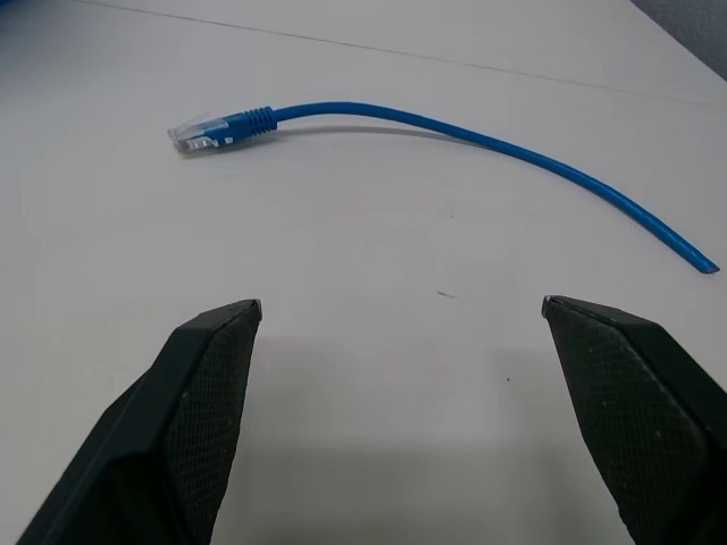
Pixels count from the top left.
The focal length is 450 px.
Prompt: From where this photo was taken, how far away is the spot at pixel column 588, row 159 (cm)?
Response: 22.0

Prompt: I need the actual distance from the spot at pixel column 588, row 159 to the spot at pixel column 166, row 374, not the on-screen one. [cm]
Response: 22.2

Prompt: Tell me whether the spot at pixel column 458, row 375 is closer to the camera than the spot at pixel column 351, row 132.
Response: Yes

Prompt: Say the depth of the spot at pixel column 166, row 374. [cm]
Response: 6.6

